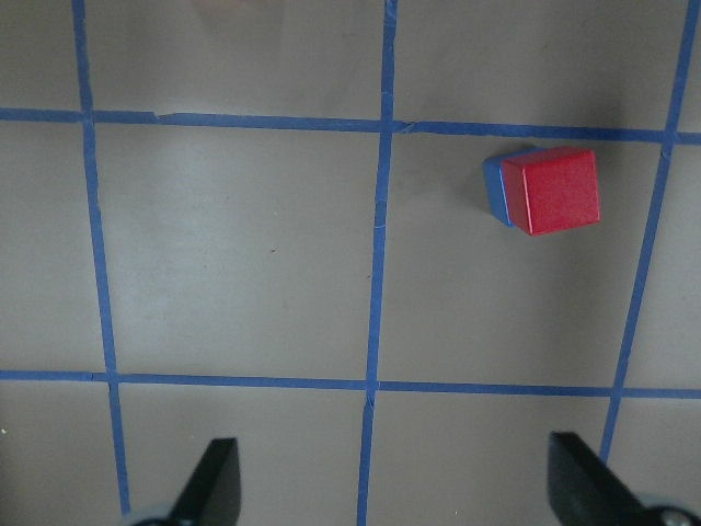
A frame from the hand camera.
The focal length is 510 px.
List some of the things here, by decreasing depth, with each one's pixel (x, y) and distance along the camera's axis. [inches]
blue block: [492, 170], 15.7 in
red block: [553, 190], 13.6 in

